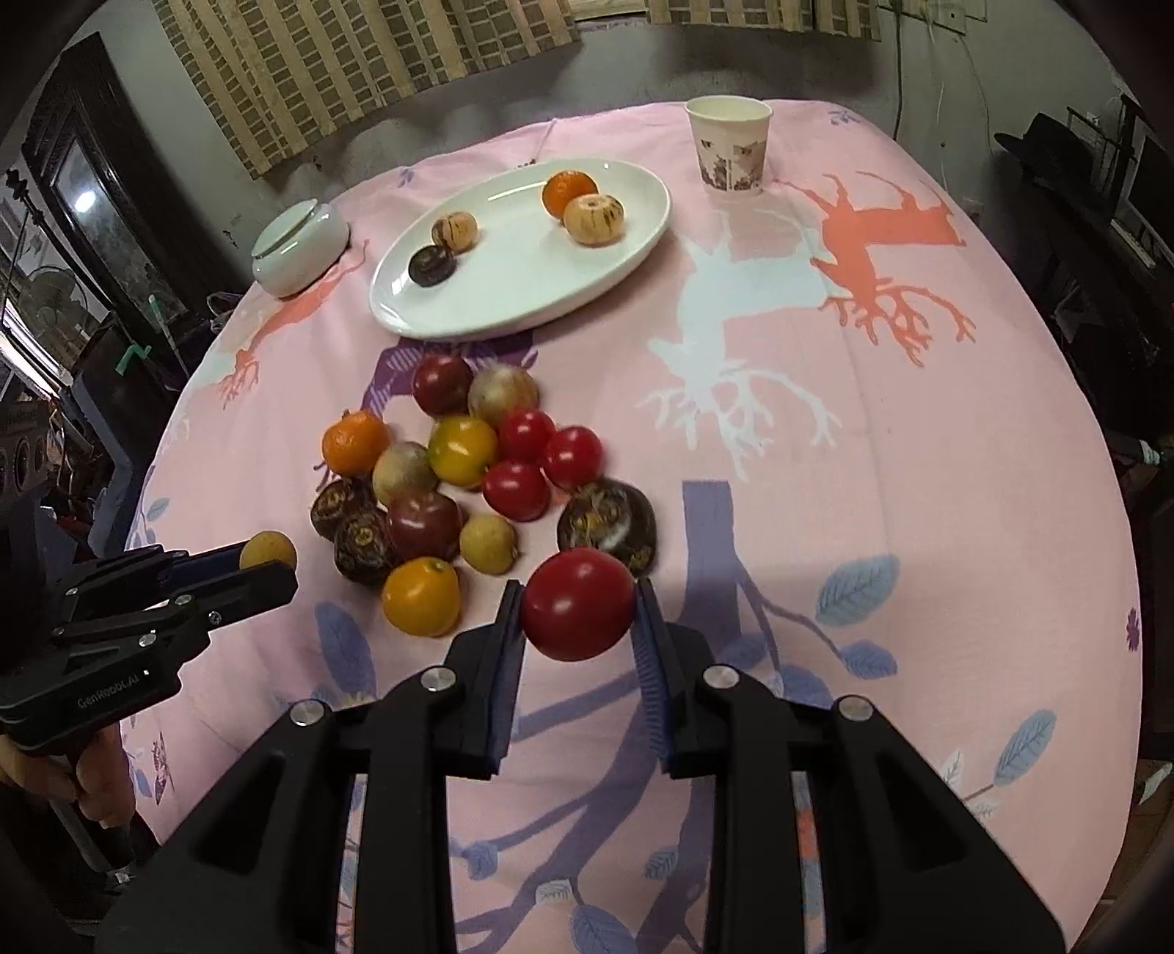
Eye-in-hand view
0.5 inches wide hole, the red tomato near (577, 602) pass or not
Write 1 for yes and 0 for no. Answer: 0
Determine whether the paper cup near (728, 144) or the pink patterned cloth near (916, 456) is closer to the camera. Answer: the pink patterned cloth
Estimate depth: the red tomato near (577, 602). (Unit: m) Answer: roughly 0.108 metres
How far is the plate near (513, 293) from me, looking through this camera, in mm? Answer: roughly 317 millimetres
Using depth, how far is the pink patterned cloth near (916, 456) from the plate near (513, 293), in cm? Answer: roughly 29.0 centimetres
